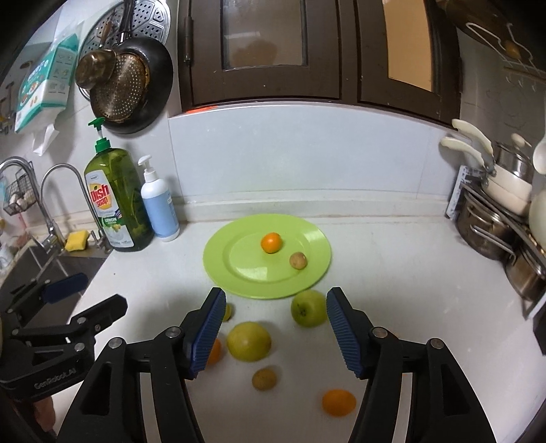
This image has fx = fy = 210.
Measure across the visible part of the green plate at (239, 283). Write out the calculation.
Actual size ≈ 21.6 cm
Edges: (202, 256), (331, 256)
Apparent size = 331 - 202 = 129 px
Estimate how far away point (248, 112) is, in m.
0.349
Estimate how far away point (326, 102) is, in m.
0.384
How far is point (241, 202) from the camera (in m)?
0.449
